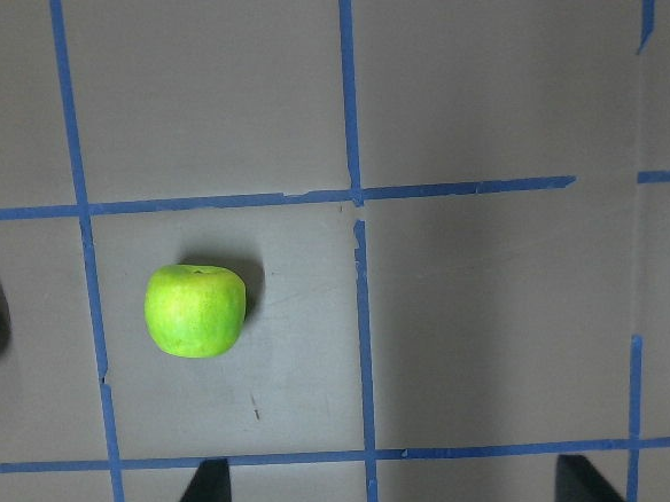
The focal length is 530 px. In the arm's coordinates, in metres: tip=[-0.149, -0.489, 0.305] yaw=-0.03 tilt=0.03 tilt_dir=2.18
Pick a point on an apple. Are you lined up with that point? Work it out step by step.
Apple: at (193, 303)
Where the gripper would land: (371, 310)
Offset right in the image: about -0.135 m
Offset up in the image: about 0.020 m
Image right, in the arm's axes = (cos(yaw), sin(yaw)) = (cos(-0.03), sin(-0.03)) = (1.000, -0.030)
Image up, in the arm's axes = (-sin(yaw), cos(yaw)) = (0.030, 1.000)
Move = offset right * image right + offset up * image up = -0.135 * (1.000, -0.030) + 0.020 * (0.030, 1.000) = (-0.134, 0.024) m
New position = tip + move = (-0.149, -0.489) + (-0.134, 0.024) = (-0.283, -0.465) m
Distance to move = sqrt((-0.134)^2 + 0.024^2) = 0.136 m
Lined up (within 0.02 m)? 0.136 >= 0.02, so no
